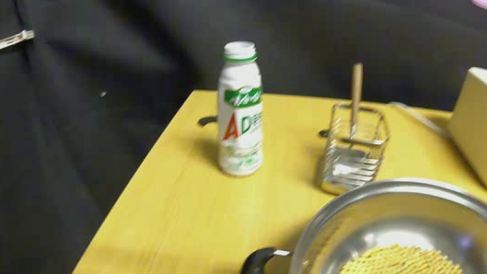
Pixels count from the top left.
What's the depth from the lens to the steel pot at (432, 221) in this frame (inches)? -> Around 10.9 inches.
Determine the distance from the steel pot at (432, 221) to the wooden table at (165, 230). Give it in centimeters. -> Around 30.0 centimeters.
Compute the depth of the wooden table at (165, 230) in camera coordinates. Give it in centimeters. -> Around 31.4 centimeters.
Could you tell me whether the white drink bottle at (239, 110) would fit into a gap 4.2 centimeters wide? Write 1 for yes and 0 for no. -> 0
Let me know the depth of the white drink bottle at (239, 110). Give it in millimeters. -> Around 341 millimeters.
